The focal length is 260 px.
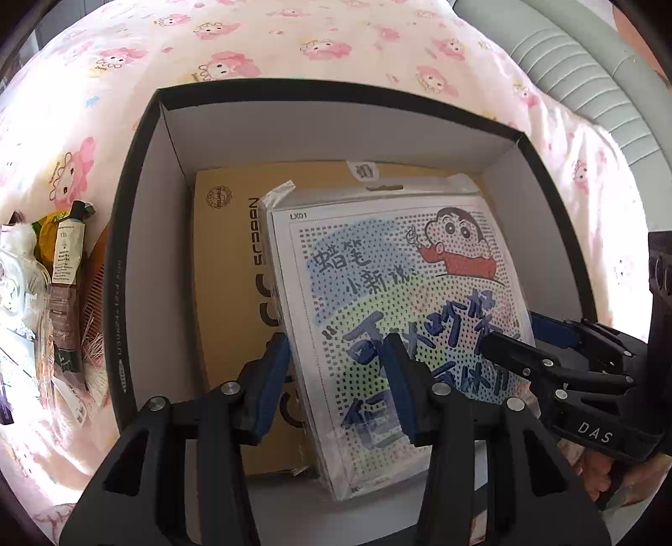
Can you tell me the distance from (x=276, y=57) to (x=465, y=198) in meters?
0.288

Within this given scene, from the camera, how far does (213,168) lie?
0.533 feet

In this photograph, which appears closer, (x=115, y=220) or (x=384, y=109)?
(x=115, y=220)

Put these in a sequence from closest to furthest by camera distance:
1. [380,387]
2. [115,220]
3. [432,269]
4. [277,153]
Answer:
1. [115,220]
2. [380,387]
3. [432,269]
4. [277,153]

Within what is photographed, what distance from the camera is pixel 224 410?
0.063 meters

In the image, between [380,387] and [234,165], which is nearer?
[380,387]

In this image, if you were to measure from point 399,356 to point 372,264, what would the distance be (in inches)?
2.05

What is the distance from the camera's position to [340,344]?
0.372ft

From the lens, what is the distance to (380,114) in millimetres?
142

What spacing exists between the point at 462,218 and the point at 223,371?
0.568 ft

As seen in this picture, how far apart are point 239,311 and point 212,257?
0.120 ft

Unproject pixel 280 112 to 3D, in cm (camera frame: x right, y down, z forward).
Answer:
(-3.1, -9.5, 12.8)

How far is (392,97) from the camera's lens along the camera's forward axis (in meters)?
0.127

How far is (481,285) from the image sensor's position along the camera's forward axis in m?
0.142

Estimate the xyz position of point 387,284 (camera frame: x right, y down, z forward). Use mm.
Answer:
(26, 5, 127)

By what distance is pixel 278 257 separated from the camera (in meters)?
0.121

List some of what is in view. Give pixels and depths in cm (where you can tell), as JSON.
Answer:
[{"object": "flat plastic-wrapped cartoon pack", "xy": [403, 286], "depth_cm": 12.8}, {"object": "brown cardboard carton", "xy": [227, 273], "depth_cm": 13.9}, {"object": "pink cartoon-print bedspread", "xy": [294, 42]}, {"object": "brown comb", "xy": [95, 294]}, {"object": "tube", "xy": [63, 261]}, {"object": "clear white packet", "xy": [17, 273]}]

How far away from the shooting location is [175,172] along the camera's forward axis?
5.52 inches
